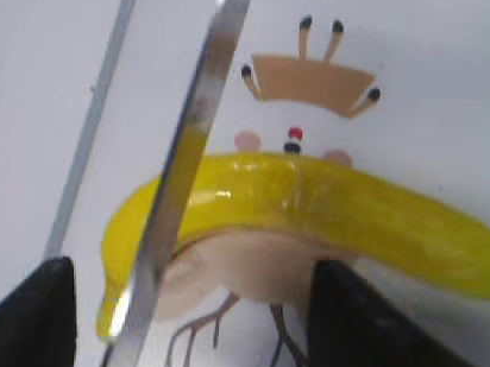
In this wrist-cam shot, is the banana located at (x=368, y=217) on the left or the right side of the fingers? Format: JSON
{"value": "right"}
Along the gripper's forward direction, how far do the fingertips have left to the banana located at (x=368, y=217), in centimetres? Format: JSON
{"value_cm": 11.4}
